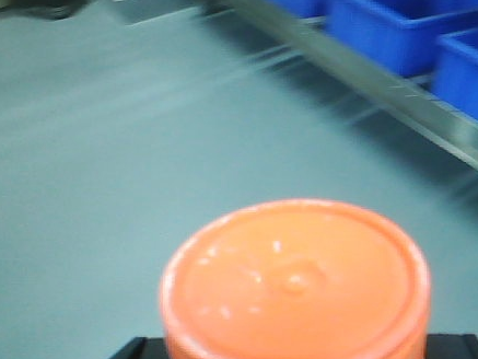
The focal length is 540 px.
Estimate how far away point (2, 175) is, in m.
1.723
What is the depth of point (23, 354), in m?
1.303
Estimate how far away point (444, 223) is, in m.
1.614
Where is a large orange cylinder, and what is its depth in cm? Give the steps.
Position in the image: (296, 340)
Opposite edges: (167, 351), (424, 351)
Apparent span = 424 − 167 = 257 px
Real span ≈ 4.5 cm
Depth = focal length × real span / apparent span = 540 × 4.5 / 257 = 9.5 cm
